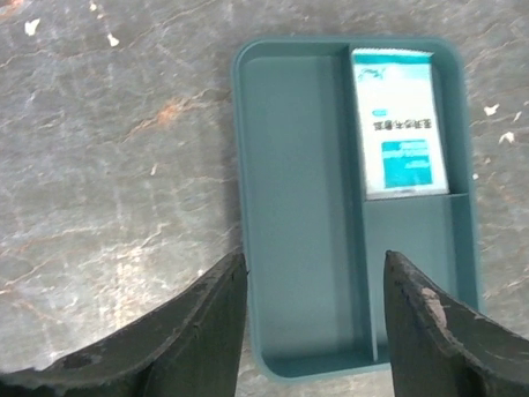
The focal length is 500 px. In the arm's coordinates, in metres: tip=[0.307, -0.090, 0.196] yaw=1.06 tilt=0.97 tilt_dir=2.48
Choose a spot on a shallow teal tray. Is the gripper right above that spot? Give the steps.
Shallow teal tray: at (320, 233)
Going straight down, the gripper lands at: (256, 247)
Offset right in the image ≈ 0.043 m
Offset up in the image ≈ 0.009 m
Image right, in the arm's axes = (cos(yaw), sin(yaw)) = (cos(1.06), sin(1.06)) = (0.489, 0.872)
Image up, in the arm's axes = (-sin(yaw), cos(yaw)) = (-0.872, 0.489)
Move = offset right × image right + offset up × image up = 0.043 × (0.489, 0.872) + 0.009 × (-0.872, 0.489) = (0.013, 0.042) m
Goal = tip + move = (0.307, -0.090) + (0.013, 0.042) = (0.320, -0.048) m
Length of the move = √(0.013² + 0.042²) = 0.044 m
Lined up (within 0.02 m)? 0.044 ≥ 0.02, so no
